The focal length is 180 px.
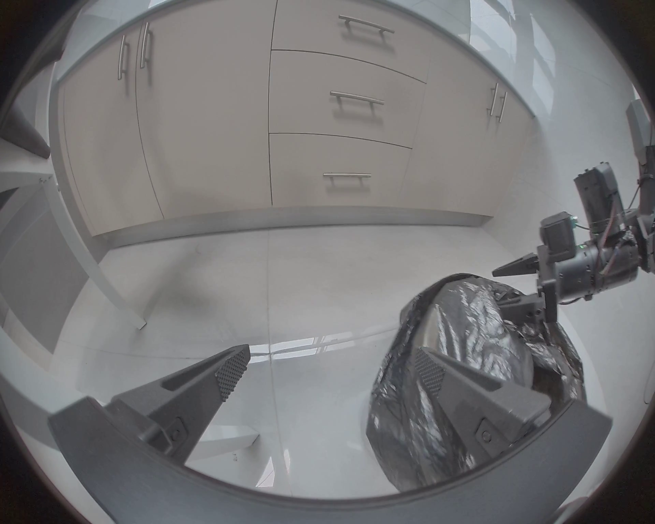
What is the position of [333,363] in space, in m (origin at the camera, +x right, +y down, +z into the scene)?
(0.013, 0.199, 0.319)

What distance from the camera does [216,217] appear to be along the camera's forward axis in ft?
1.854

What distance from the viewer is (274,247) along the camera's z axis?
0.570 meters

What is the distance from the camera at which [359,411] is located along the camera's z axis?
252 millimetres

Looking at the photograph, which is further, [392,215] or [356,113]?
[392,215]

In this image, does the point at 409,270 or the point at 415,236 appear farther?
the point at 415,236

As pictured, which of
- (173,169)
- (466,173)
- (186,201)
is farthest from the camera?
(466,173)

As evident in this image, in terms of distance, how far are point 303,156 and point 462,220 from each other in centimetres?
94.9

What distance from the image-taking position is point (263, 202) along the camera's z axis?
523 mm

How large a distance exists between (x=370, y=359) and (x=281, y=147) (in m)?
0.567

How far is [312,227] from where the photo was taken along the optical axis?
2.247 ft

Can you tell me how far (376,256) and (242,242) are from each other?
46.1cm

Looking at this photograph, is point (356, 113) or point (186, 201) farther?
point (186, 201)

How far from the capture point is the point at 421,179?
584mm

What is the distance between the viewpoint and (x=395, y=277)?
1.701 feet

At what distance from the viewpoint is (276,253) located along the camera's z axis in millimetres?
549

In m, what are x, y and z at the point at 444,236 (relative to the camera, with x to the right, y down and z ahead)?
(0.569, -0.126, 0.759)

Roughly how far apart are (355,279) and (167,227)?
2.344ft

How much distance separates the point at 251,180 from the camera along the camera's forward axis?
0.468m

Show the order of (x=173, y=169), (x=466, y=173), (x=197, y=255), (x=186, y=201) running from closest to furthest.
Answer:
(x=173, y=169) → (x=186, y=201) → (x=197, y=255) → (x=466, y=173)

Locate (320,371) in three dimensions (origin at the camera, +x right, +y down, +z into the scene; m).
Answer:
(-0.012, 0.209, 0.304)

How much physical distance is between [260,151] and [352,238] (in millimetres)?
420

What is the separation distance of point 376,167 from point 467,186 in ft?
1.642
